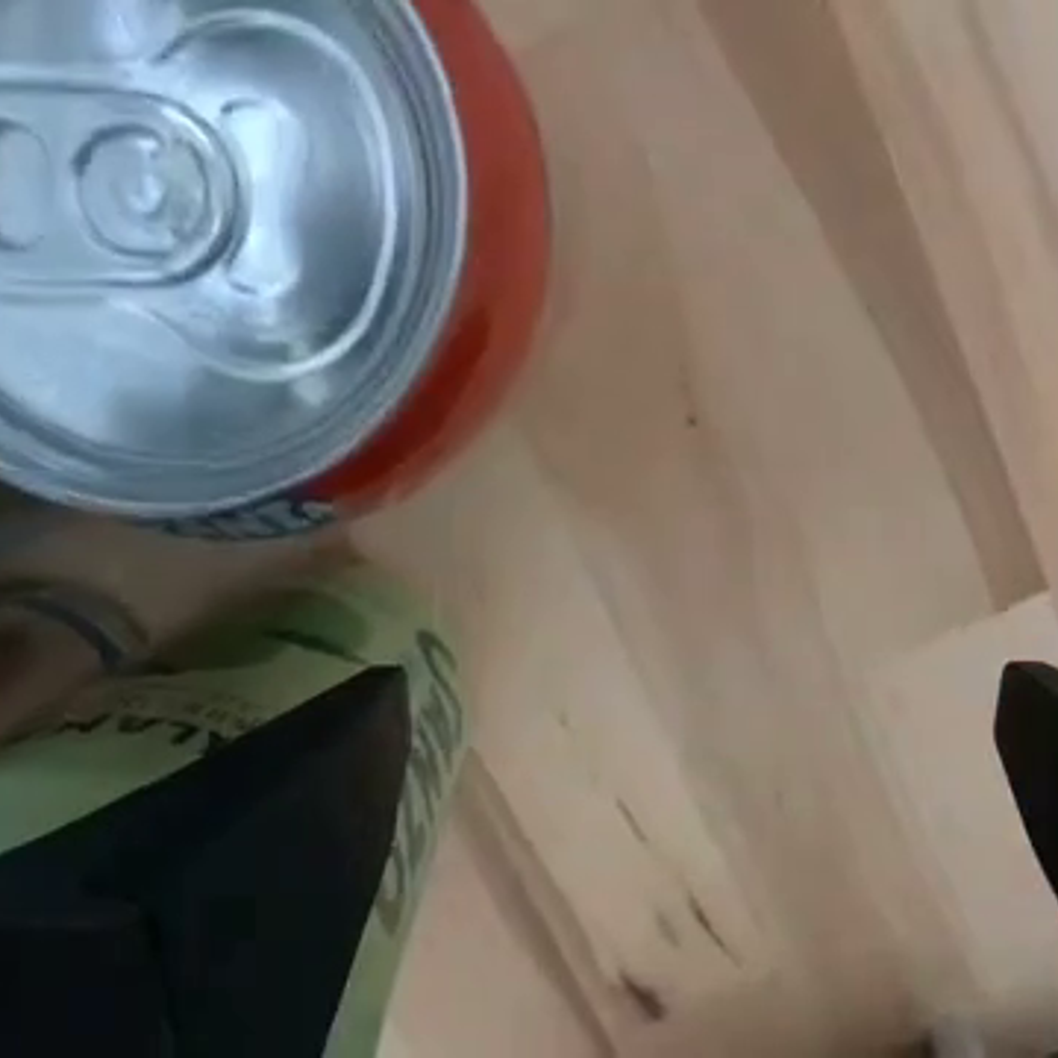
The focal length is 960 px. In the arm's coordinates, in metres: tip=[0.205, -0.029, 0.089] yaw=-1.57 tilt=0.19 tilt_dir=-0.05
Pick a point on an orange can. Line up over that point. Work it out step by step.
Orange can: at (163, 239)
Where the gripper would land: (670, 542)
Error right in the picture ≈ -0.050 m
Error up in the picture ≈ 0.048 m
Picture right, in the arm's axes = (cos(yaw), sin(yaw)) = (cos(-1.57), sin(-1.57)) = (0.001, -1.000)
Picture up, in the arm's axes = (-sin(yaw), cos(yaw)) = (1.000, 0.001)
Move = error right × picture right + error up × picture up = -0.050 × (0.001, -1.000) + 0.048 × (1.000, 0.001) = (0.048, 0.050) m
Target = tip + move = (0.205, -0.029) + (0.048, 0.050) = (0.253, 0.021) m
Distance to move = √(0.048² + 0.050²) = 0.069 m
Lined up before the move (within 0.02 m)? 0.069 ≥ 0.02, so no
